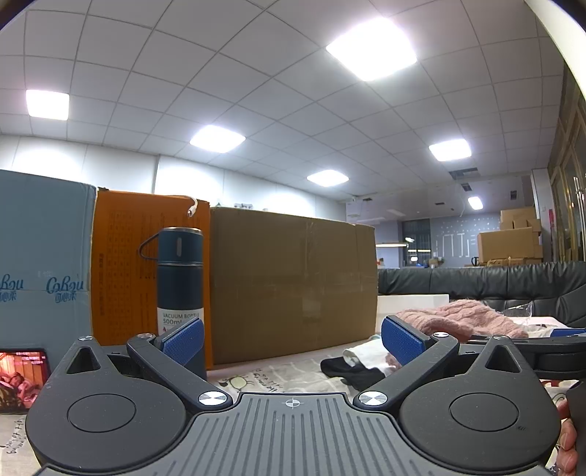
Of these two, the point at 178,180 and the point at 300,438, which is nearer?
the point at 300,438

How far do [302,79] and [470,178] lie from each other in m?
3.68

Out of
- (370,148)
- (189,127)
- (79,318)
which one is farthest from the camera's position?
(370,148)

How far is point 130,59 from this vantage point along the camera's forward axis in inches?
61.81

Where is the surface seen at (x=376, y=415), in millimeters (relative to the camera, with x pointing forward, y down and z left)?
(53, 39, -19)

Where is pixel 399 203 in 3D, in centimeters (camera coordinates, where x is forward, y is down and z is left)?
(550.1, -100.3, -223.4)

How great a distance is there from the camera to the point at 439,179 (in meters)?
4.41

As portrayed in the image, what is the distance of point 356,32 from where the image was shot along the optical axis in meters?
1.45

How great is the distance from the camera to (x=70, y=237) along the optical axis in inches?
9.71

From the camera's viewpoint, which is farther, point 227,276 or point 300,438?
point 227,276

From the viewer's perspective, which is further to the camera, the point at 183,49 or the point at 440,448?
the point at 183,49

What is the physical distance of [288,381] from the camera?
13.89 inches

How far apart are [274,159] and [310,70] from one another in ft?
6.95

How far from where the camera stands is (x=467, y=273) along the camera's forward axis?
1.51m

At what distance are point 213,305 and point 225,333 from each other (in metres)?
0.05

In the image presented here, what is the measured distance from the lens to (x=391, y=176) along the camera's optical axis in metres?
4.56

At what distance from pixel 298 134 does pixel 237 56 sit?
157.9 centimetres

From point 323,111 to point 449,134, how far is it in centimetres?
165.8

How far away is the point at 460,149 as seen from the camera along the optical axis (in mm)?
3097

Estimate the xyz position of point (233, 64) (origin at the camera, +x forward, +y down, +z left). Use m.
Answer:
(1.923, -1.603, 0.537)

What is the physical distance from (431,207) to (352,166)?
236.6 centimetres

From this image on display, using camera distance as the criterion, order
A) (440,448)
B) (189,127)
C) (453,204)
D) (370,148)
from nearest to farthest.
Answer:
(440,448)
(189,127)
(370,148)
(453,204)

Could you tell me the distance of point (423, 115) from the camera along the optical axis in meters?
2.55
